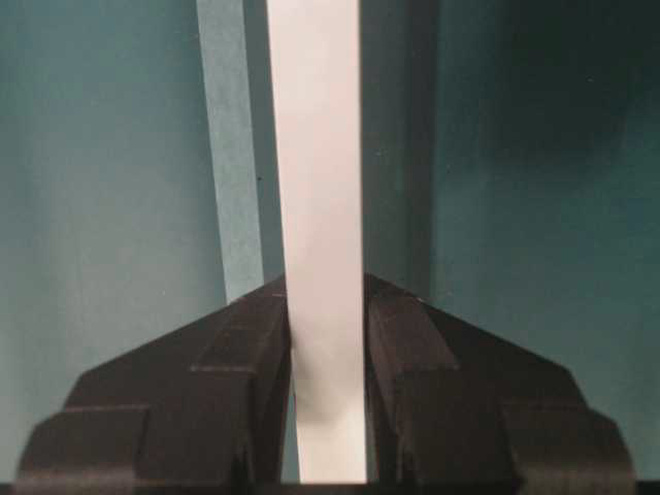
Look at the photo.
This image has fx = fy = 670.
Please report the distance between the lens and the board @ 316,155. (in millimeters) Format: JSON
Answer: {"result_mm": 118}
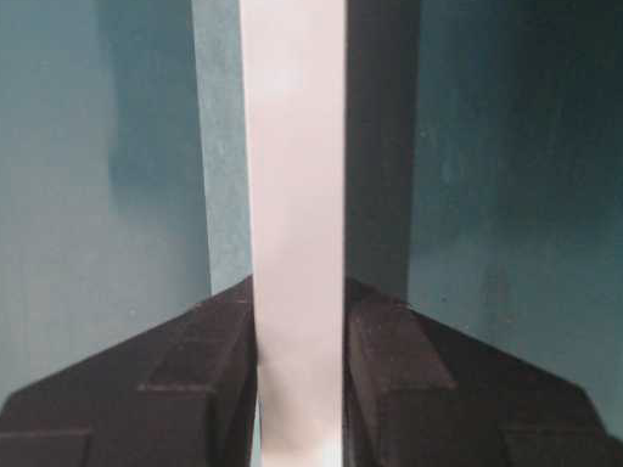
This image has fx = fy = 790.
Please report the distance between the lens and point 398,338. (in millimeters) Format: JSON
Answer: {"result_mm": 112}
